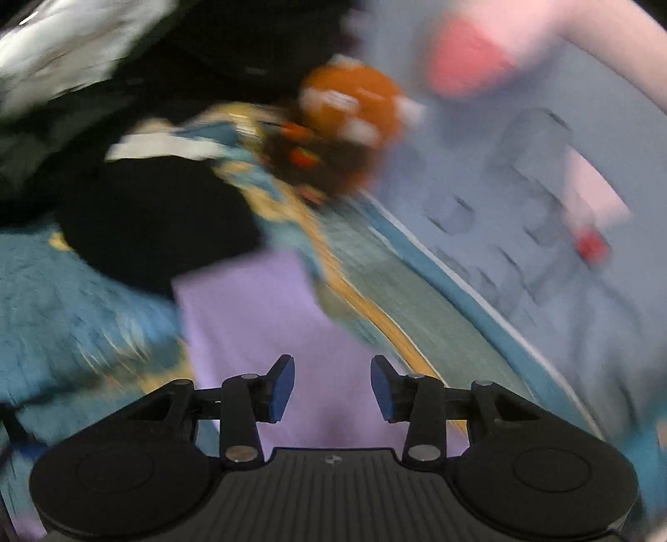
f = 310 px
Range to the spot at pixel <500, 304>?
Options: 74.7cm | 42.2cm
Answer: 42.2cm
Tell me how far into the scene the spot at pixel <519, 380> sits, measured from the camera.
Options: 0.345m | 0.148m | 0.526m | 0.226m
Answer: 0.345m
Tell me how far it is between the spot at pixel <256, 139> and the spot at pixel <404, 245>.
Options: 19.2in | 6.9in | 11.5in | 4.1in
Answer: 11.5in
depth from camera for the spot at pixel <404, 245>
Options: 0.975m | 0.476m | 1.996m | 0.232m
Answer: 0.476m
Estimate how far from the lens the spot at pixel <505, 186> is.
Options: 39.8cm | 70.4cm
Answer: 39.8cm
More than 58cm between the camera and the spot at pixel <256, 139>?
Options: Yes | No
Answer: No
